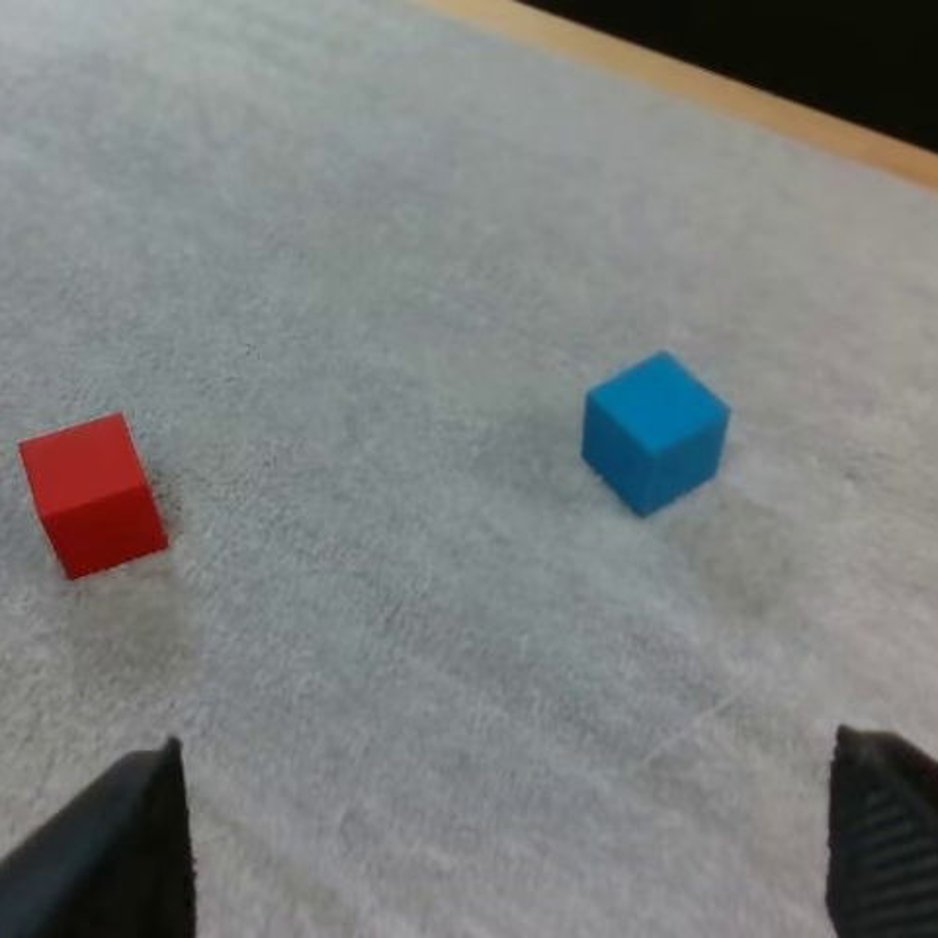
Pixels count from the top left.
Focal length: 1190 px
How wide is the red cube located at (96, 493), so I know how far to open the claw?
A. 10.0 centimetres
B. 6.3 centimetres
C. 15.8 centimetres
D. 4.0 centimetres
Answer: D
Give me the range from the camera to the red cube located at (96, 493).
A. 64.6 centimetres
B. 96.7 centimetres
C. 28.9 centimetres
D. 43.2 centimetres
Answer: D
